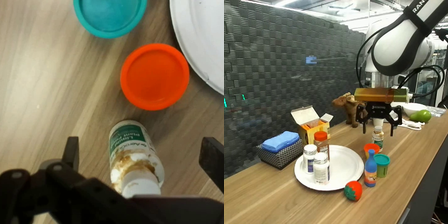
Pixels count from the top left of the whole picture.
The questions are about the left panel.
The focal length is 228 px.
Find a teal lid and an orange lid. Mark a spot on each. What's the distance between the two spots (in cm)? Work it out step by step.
Teal lid: at (110, 15), depth ≈ 16.5 cm
Orange lid: at (155, 77), depth ≈ 17.6 cm
Difference in the image plane ≈ 5.5 cm
Depth difference = 17.6 - 16.5 = 1.1 cm
Distance = √(difference in the image plane² + depth difference²) = √(5.5² + 1.1²) = 5.6 cm
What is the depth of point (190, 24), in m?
0.193
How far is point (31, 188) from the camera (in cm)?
10.8
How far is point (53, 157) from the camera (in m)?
0.258
